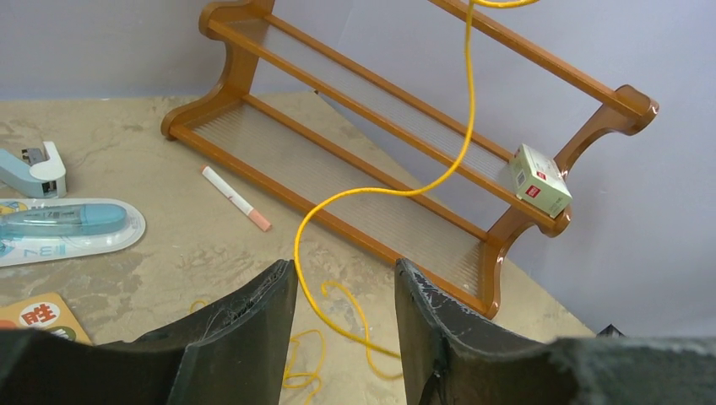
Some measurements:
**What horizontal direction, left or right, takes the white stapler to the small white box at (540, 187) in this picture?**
right

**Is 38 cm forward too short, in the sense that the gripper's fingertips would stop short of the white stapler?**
no

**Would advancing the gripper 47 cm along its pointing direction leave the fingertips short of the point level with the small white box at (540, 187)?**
no

